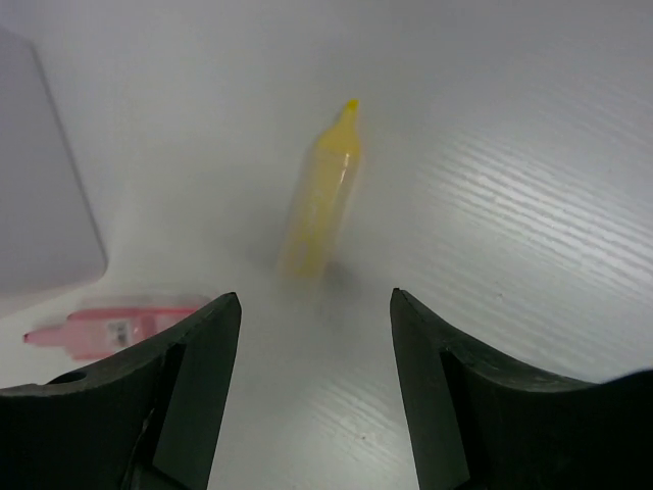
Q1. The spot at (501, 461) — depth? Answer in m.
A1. 0.060 meters.

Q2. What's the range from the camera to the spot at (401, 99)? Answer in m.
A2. 0.186 meters.

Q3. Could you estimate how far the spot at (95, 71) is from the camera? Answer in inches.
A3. 8.3 inches.

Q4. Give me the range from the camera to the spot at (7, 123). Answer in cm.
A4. 18.4 centimeters.

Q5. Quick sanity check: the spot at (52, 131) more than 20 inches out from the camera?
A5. No.

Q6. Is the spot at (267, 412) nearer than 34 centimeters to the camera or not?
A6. Yes.

